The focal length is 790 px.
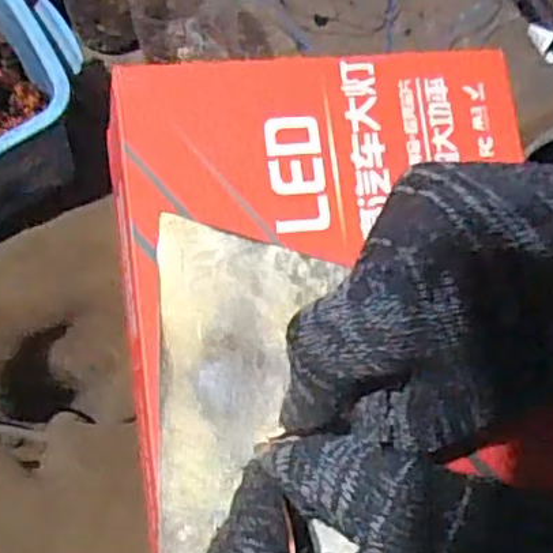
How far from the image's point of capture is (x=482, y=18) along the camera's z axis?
2.785 feet

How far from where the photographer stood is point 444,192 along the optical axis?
0.233 meters

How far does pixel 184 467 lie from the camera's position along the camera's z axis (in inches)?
10.08

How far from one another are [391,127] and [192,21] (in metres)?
0.551

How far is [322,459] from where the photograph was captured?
0.235 metres

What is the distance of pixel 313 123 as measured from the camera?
296mm

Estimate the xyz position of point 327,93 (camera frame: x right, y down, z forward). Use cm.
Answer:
(1.8, -6.7, 30.1)

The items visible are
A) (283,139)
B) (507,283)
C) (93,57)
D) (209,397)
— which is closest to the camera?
(507,283)

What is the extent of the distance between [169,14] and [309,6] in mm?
149

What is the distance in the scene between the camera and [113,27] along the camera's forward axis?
780mm

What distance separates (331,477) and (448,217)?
0.082m

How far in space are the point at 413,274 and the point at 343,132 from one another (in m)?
0.096

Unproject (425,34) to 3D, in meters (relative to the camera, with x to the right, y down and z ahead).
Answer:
(0.151, -0.246, 0.850)

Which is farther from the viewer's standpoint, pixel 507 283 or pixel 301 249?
pixel 301 249

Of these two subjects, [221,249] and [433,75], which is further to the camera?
[433,75]

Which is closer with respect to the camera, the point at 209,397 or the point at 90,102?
the point at 209,397

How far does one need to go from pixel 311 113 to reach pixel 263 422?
0.114 metres

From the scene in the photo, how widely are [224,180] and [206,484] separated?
0.349 ft

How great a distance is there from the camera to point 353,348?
0.728ft

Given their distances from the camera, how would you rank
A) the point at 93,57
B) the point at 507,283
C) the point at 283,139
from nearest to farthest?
the point at 507,283, the point at 283,139, the point at 93,57

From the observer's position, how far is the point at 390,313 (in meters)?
0.217

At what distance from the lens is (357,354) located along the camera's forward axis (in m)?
0.222

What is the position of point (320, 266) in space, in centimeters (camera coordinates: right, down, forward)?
(1.5, -0.3, 28.4)
